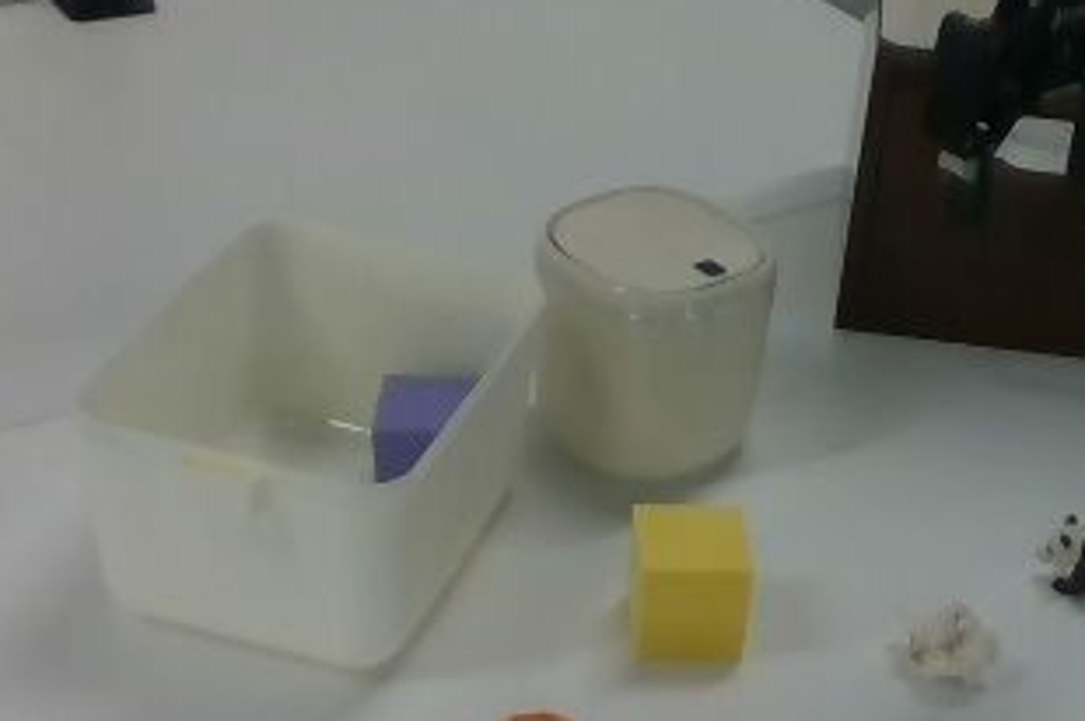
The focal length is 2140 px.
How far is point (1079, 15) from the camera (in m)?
1.004
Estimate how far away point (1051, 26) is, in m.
0.994
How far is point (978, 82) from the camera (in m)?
0.975
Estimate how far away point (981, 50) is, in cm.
96.7
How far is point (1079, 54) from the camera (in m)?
1.017
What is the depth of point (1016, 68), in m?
1.000
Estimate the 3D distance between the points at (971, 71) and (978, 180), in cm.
6.4
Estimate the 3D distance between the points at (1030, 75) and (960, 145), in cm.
4.8
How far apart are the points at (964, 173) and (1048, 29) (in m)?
0.077
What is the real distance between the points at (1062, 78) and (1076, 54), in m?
0.013
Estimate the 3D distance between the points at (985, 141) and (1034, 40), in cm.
5.1
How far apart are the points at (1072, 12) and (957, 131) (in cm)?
8.2
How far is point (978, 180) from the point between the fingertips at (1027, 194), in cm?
5.4
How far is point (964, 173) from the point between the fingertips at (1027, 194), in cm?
6.2
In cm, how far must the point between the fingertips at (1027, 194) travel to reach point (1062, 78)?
6.8
